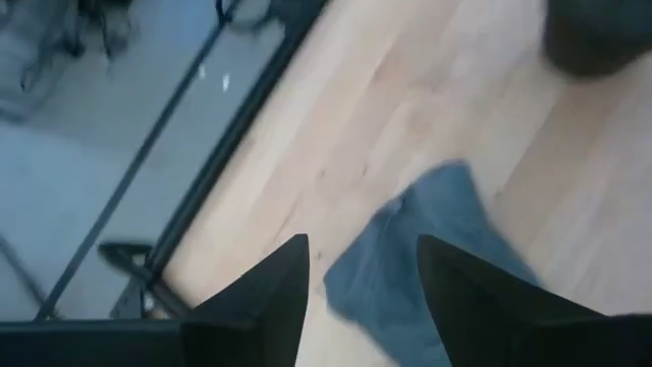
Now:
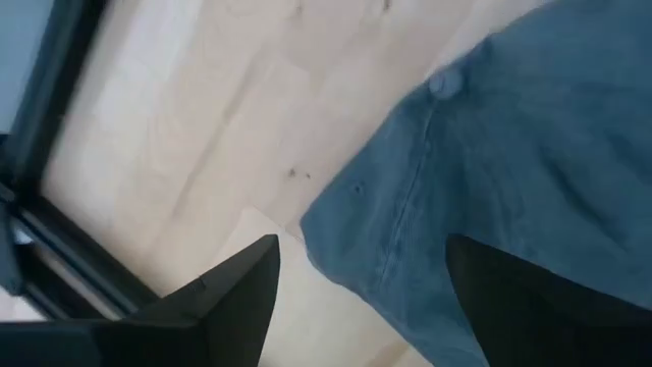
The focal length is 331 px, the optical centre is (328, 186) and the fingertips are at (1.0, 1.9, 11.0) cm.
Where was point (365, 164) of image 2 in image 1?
[356, 246]
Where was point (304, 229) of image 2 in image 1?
[325, 285]
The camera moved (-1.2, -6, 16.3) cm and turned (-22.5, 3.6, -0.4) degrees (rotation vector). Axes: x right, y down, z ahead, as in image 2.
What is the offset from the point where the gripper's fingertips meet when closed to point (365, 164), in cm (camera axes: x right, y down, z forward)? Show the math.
Match in image 1: (356, 246)
Lens distortion: small
Without the rotation = (356, 246) rotated by (22.5, -3.6, 0.4) degrees = (335, 114)
Parallax in y = 114 - 164 = -50 px
Pixels from centre = 114 - 186 = -72 px
Depth = (focal length * move down - pixels from centre * move ahead) / parallax = (331 * (-6) - (-72) * 16.3) / (-50) = (-1986 - (-1173.6)) / (-50) = -812.4 / (-50) = 16.2 cm
Right of the camera = (x - centre x) * depth / focal length = (365 - 328) * 16.2 / 331 = 1.8 cm
Down from the camera = (y - centre y) * depth / focal length = (164 - 186) * 16.2 / 331 = -1.1 cm
From the fingertips = (right, down, depth) - fingertips = (1.8, -1.1, 16.2) - (1.0, 1.9, 11.0) = (0.8, -3.0, 5.2) cm
Would closing now pinch that exact spot? no
